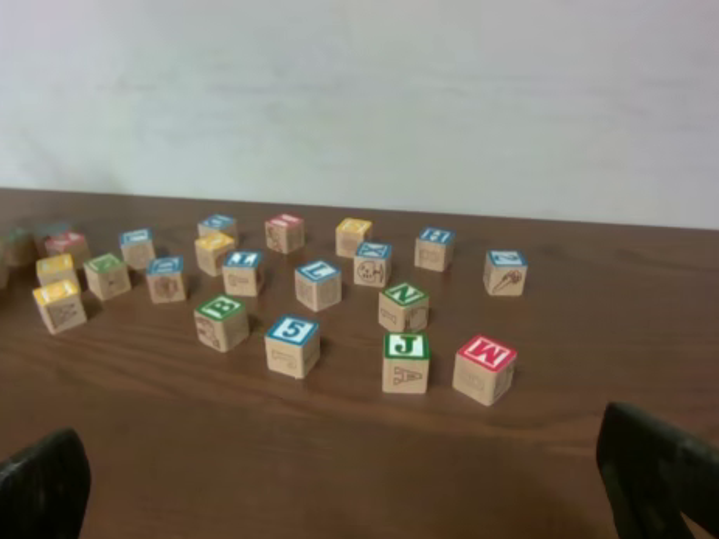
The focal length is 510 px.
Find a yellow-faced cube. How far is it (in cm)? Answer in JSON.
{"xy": [58, 295], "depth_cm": 41.4}
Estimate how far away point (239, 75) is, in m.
0.583
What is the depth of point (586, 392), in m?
0.342
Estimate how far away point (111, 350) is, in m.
0.399
